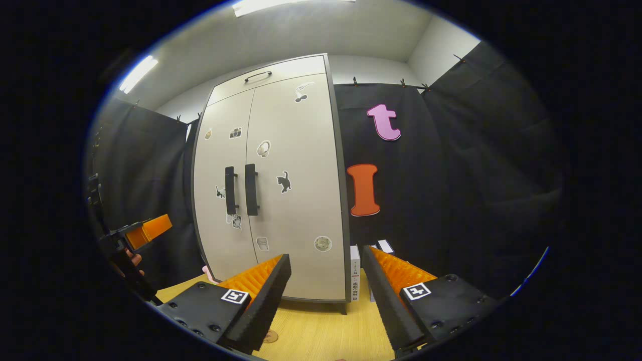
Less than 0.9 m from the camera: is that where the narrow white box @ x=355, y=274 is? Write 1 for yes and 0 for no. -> 1
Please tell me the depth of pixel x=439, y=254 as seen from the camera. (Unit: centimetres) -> around 73.6 cm
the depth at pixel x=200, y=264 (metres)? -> around 0.632 m
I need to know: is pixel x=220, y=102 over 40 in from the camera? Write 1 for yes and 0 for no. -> 0
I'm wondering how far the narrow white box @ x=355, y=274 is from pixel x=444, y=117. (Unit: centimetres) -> around 108.7 cm
